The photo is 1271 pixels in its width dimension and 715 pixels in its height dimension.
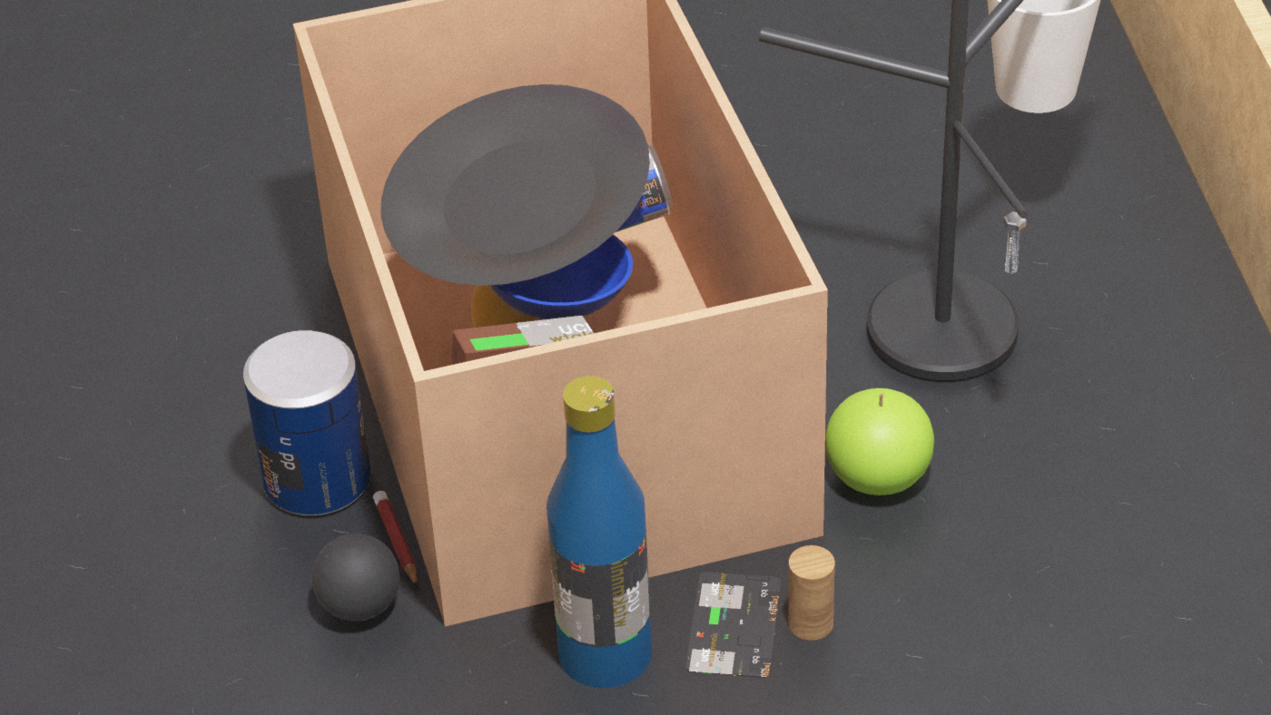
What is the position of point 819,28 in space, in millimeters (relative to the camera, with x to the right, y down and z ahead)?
(151, -270, 2242)

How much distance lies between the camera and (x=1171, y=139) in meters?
2.121

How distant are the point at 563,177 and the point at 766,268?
0.168 m

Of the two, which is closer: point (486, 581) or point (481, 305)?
point (486, 581)

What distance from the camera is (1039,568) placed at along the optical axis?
5.904 ft

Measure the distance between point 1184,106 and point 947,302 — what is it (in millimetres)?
411

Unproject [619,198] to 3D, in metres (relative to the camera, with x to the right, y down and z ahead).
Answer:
(-0.011, -0.106, 1.826)

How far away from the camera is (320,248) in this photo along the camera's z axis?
206.2cm

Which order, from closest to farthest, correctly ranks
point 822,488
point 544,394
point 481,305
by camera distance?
point 544,394 < point 822,488 < point 481,305

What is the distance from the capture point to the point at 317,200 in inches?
82.83

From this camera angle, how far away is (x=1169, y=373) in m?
1.930

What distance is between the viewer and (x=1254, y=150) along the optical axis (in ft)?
6.824

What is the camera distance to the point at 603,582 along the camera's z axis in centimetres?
167.0

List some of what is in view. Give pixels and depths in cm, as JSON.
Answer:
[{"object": "card", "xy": [734, 624], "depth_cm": 177.2}, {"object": "bottle", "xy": [598, 546], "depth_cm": 164.8}]

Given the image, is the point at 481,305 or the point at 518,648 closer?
the point at 518,648

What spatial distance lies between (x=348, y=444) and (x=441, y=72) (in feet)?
0.973

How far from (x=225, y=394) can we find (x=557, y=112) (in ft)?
1.026

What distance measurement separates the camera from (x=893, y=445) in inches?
71.17
